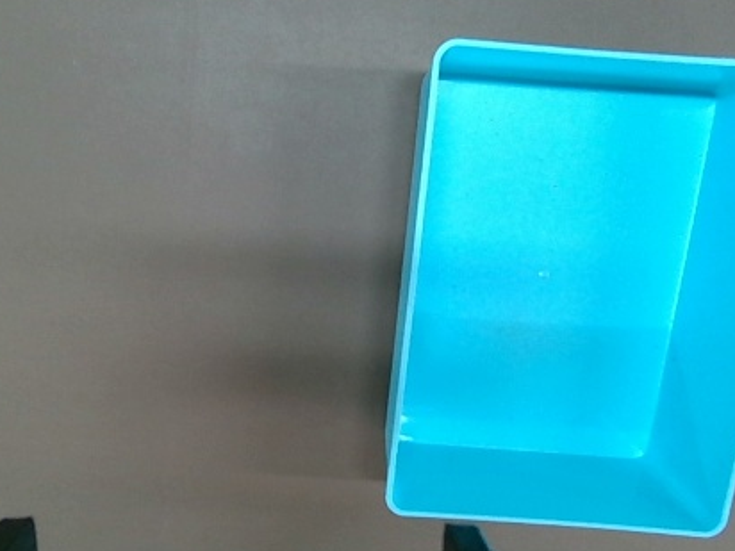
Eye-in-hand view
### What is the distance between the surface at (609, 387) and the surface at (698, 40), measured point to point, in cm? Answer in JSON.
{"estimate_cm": 27.7}

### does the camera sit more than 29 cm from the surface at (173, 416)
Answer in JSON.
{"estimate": true}

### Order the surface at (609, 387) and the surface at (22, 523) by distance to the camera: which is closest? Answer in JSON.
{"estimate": "surface at (22, 523)"}

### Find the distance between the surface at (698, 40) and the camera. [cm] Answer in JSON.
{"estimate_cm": 54.2}

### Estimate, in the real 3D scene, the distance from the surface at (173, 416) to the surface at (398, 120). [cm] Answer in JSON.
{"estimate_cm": 30.2}

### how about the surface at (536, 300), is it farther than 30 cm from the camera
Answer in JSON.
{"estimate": true}

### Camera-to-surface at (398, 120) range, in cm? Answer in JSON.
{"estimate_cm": 53.3}

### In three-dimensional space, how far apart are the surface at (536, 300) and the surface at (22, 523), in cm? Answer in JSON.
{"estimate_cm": 48.2}

